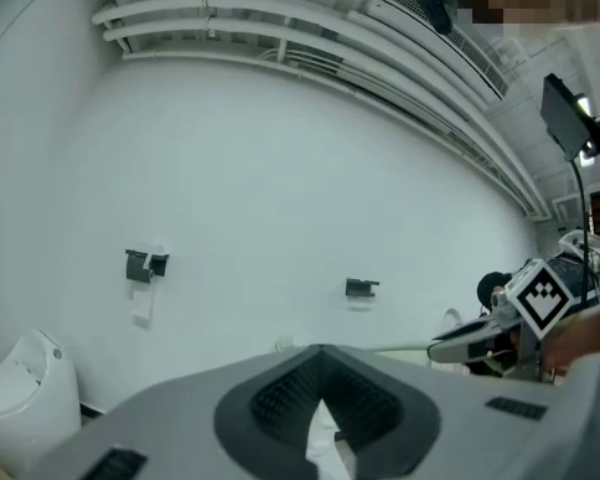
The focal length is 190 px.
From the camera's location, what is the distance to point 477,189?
1655mm

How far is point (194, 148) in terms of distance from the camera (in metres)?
0.967

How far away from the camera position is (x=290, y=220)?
1.027m

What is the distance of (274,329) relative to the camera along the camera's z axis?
905mm

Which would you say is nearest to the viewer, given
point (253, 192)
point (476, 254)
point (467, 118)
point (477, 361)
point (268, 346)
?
point (477, 361)

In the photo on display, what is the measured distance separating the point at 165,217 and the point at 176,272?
0.285 m

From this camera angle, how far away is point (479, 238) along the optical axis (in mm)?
1483

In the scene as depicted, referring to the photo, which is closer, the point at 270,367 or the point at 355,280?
the point at 270,367

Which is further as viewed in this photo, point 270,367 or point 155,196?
point 155,196

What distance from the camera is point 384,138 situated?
1333 millimetres

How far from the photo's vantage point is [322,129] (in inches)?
46.81

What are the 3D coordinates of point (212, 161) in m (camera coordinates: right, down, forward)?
(-0.489, -0.435, 0.980)

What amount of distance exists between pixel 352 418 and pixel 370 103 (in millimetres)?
1805

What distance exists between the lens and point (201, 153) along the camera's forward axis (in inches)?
38.33

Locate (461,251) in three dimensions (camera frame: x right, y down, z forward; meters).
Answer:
(1.492, 0.082, 1.362)

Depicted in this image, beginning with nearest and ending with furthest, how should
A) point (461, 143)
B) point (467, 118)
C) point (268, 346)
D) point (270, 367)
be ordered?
point (270, 367) → point (268, 346) → point (467, 118) → point (461, 143)

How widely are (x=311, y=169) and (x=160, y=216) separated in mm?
877

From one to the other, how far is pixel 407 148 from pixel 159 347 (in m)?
2.207

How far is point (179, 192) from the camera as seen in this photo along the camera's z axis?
91.4 centimetres

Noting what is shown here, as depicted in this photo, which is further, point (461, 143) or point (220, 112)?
point (461, 143)

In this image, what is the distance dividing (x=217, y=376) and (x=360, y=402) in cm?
6.5

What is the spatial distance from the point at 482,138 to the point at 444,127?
0.433 m

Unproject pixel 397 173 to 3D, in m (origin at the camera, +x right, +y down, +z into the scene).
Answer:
(0.736, -0.531, 1.293)
